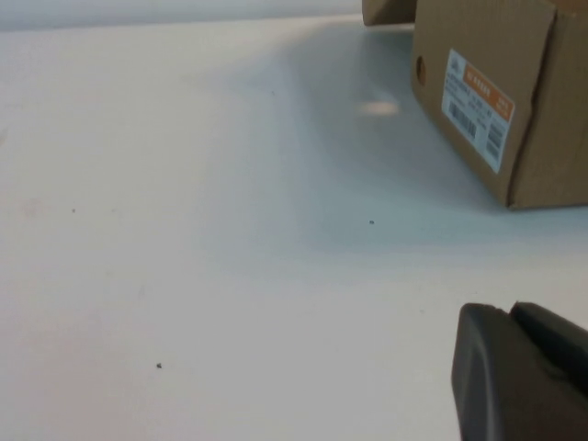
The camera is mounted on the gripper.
<question>Please tell me the depth of the point at column 575, row 187 as seen from the camera.
Options: 0.39 metres | 0.61 metres</question>
<answer>0.39 metres</answer>
<question>Taking 0.42 metres as the threshold, is the point at column 211, row 382 beyond it from the camera?
Options: No | Yes</question>
<answer>No</answer>
<question>Report the depth value at the box seen at column 496, row 92.
Options: 0.24 metres | 0.62 metres | 0.39 metres</question>
<answer>0.39 metres</answer>
<question>The point at column 241, row 257 — depth?
Options: 0.37 metres | 0.22 metres | 0.13 metres</question>
<answer>0.37 metres</answer>
<question>How much more distant than the point at column 585, row 259 is the point at column 443, row 17?
Options: 0.03 metres | 0.05 metres | 0.09 metres</question>
<answer>0.09 metres</answer>
<question>Am I right that the point at column 126, row 208 is closer to the camera than the point at column 271, row 339, or not?
Options: Yes | No</question>
<answer>No</answer>
